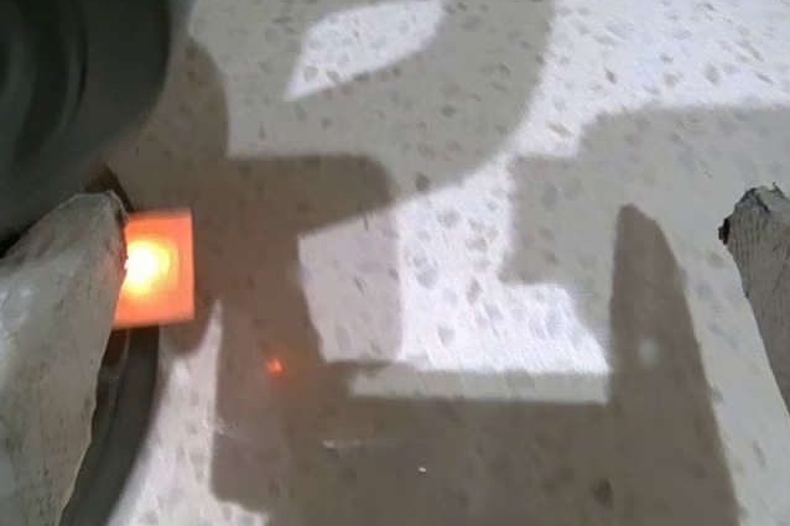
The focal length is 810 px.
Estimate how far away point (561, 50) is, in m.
0.18
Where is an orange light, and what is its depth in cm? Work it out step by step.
Location: (157, 266)
Edge pixels: (154, 212), (154, 326)
Span in the image = 326 - 212 = 114 px
Actual span: about 1.9 cm
Distance from the camera = focal length * actual span / span in the image = 810 * 1.9 / 114 = 13.5 cm
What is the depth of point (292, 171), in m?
0.18
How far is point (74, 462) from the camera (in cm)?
10.3
